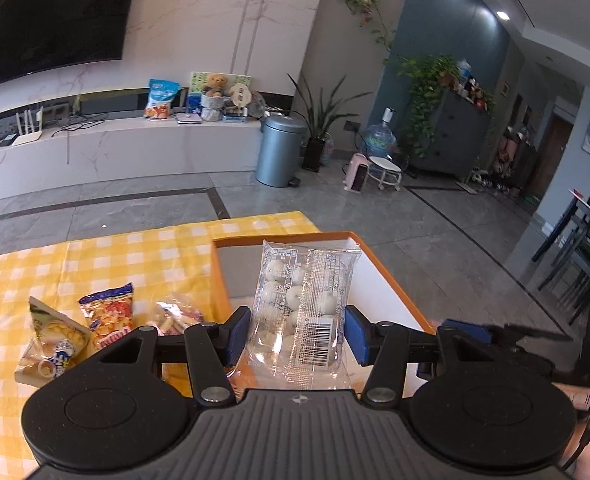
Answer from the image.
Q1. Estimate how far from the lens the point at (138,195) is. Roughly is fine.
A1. ~1.3 metres

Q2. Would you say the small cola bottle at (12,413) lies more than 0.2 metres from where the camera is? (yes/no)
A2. The camera can't see the small cola bottle from here.

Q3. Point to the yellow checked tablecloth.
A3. (109,257)

